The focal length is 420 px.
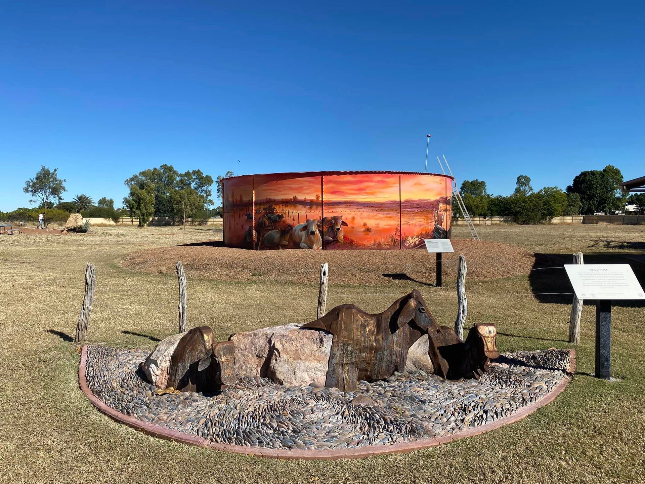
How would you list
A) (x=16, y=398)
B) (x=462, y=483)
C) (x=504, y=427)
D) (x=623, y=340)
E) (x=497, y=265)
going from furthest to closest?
(x=497, y=265)
(x=623, y=340)
(x=16, y=398)
(x=504, y=427)
(x=462, y=483)

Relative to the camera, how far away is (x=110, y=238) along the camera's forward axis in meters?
37.4

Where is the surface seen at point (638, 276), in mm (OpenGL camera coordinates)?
(10346, -1115, -13719)

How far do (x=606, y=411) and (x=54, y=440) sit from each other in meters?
6.20

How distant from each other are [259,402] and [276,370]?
544mm

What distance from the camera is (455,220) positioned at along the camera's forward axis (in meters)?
60.8

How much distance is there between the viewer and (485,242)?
22031mm

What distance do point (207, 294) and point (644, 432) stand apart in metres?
11.1

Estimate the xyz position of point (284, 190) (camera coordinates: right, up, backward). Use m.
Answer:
(-1.80, 2.41, -19.77)

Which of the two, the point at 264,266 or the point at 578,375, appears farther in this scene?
the point at 264,266

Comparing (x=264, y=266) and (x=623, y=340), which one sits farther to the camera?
(x=264, y=266)

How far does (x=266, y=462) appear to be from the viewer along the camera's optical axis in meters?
4.00

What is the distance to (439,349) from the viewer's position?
5898 millimetres

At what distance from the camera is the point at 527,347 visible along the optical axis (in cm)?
746

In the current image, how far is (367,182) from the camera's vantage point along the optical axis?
19422mm

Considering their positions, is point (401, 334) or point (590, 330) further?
point (590, 330)

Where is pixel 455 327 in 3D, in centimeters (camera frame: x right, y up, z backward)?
(247, -158, -778)

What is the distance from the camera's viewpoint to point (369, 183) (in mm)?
19453

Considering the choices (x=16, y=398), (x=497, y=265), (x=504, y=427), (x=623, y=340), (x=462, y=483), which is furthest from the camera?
(x=497, y=265)

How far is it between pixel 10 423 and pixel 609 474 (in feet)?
20.4

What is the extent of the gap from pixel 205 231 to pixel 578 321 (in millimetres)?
44005

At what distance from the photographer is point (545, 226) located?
53.6 metres

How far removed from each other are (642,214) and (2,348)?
94.0m
